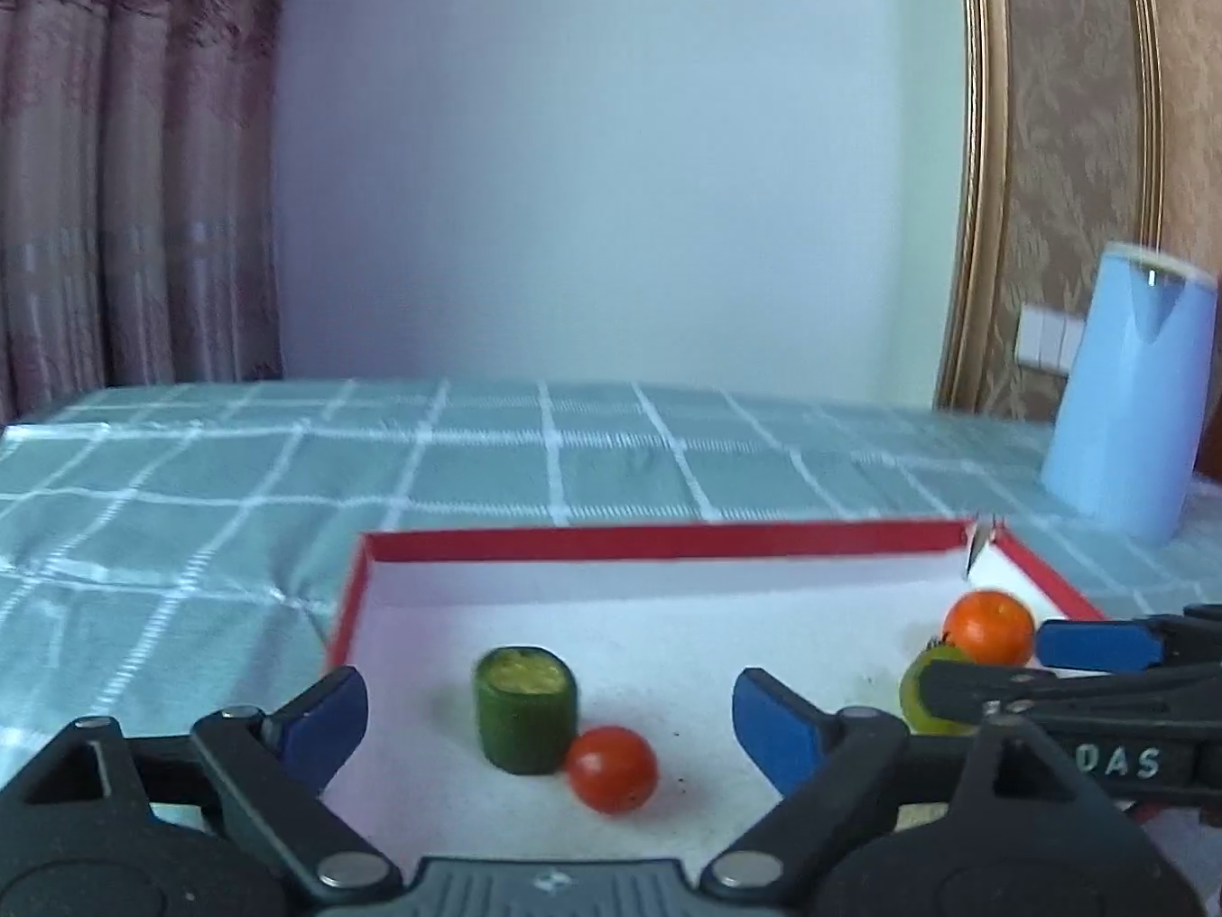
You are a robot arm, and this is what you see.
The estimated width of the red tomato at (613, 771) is 0.025 metres.
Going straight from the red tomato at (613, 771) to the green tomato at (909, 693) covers 0.119 metres.
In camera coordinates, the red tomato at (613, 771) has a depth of 0.180 metres.
